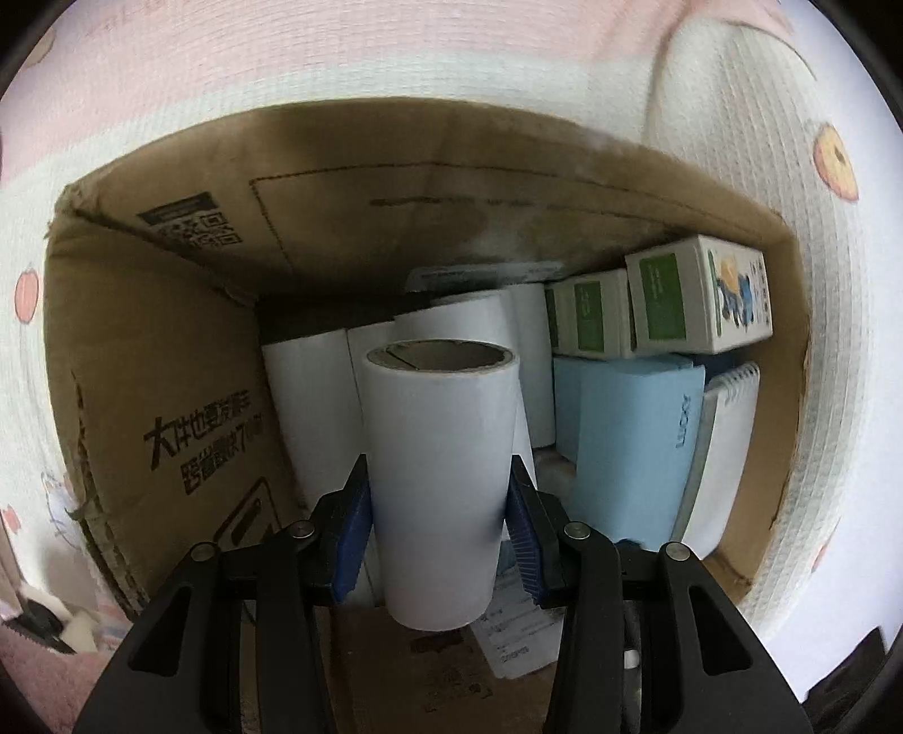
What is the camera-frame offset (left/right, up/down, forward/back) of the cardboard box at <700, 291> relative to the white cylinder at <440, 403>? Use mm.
104 millimeters right; 41 millimeters up; 24 millimeters forward

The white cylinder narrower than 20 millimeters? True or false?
false

